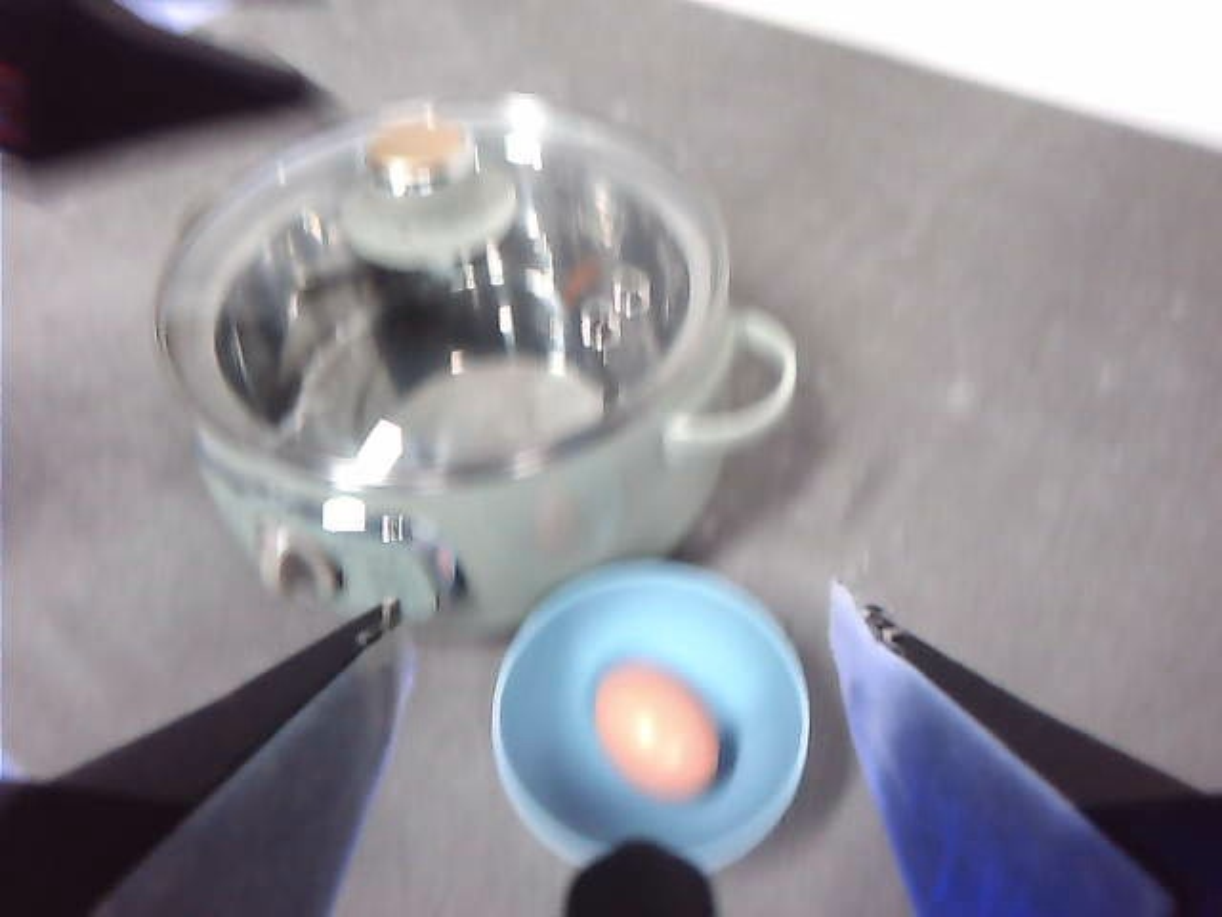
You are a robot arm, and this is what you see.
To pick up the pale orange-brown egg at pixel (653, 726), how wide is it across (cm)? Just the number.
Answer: 5.9
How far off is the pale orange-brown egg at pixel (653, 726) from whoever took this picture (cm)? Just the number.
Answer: 34.3
